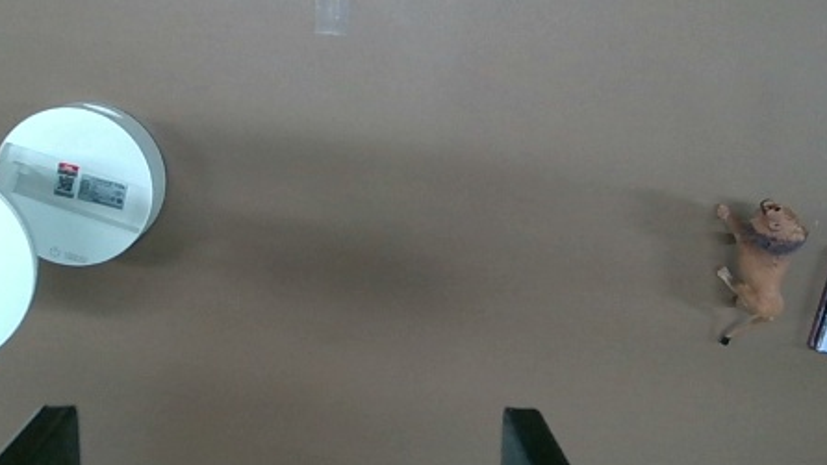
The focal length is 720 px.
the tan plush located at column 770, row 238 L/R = right
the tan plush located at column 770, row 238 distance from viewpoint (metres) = 0.488
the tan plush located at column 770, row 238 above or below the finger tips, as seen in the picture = above
